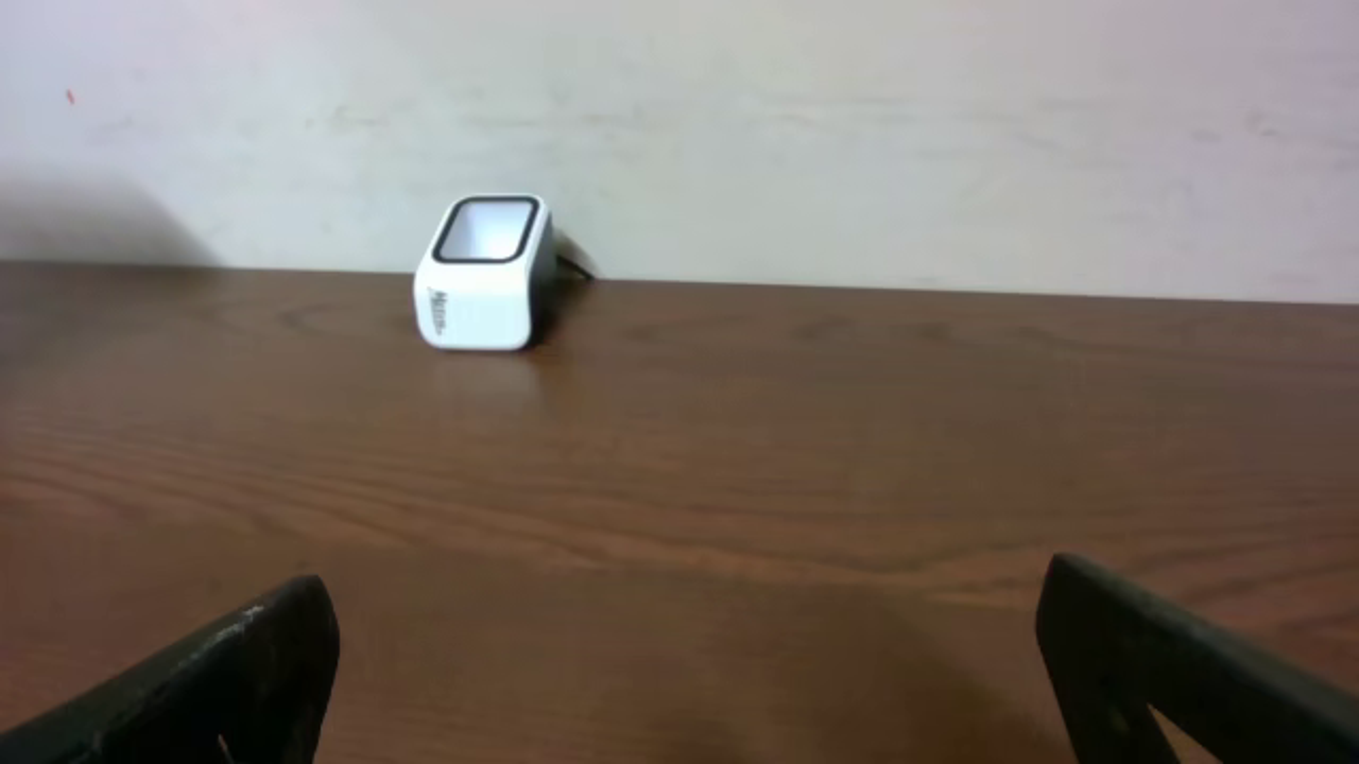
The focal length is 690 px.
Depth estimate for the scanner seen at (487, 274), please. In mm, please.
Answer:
Close to 491 millimetres.
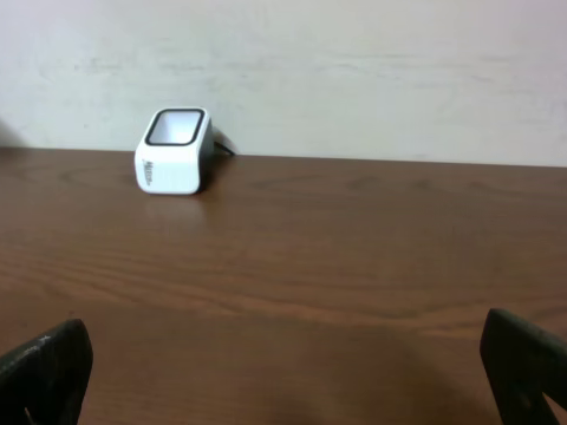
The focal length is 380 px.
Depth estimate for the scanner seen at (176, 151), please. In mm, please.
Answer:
Close to 491 millimetres.
